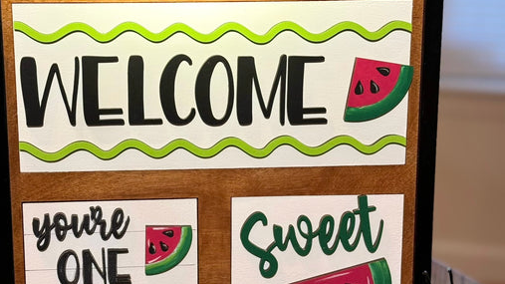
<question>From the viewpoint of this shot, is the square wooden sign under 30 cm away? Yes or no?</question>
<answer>No.</answer>
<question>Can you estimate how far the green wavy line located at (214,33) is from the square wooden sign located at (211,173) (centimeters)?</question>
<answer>Roughly 8.6 cm.</answer>
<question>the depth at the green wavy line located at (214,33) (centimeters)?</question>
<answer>Roughly 77.7 cm.</answer>
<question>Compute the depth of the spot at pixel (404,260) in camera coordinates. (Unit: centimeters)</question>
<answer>Roughly 81.8 cm.</answer>
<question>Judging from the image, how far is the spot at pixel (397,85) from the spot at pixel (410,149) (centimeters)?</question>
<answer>Roughly 4.1 cm.</answer>
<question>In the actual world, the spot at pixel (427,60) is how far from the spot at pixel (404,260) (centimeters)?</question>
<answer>Roughly 12.6 cm.</answer>
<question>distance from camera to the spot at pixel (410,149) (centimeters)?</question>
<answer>Roughly 80.3 cm.</answer>
